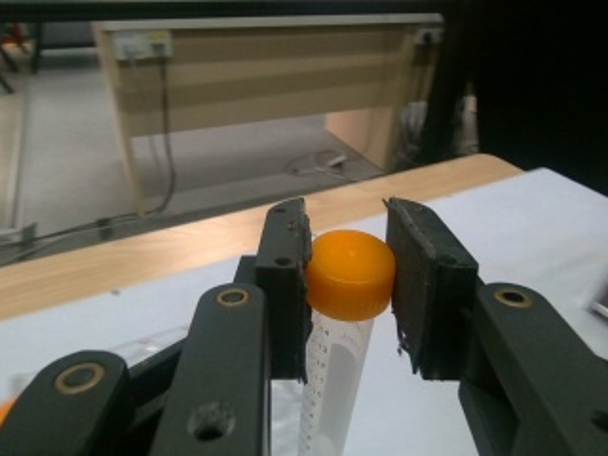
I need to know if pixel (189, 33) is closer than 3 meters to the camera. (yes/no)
Yes.
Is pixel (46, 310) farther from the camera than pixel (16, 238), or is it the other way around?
pixel (16, 238)
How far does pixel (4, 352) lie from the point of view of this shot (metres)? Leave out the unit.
0.30
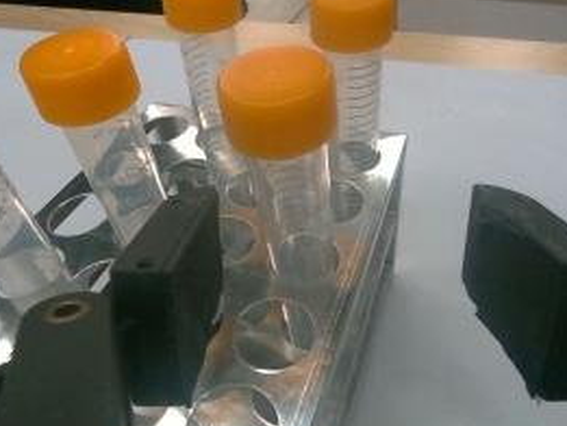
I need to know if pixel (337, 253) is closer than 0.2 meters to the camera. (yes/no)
Yes.
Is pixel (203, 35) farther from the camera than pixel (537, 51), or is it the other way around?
pixel (537, 51)
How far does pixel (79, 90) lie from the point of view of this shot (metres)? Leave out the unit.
0.09
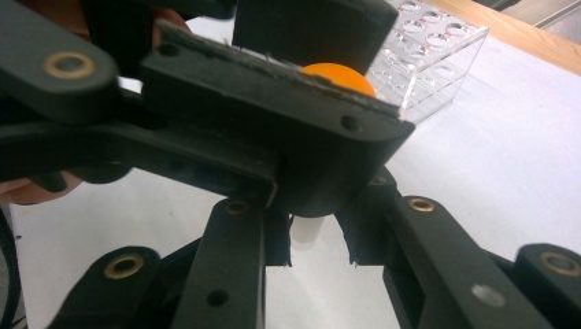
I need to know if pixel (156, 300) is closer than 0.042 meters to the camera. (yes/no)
No.
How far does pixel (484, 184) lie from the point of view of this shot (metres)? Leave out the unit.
0.23
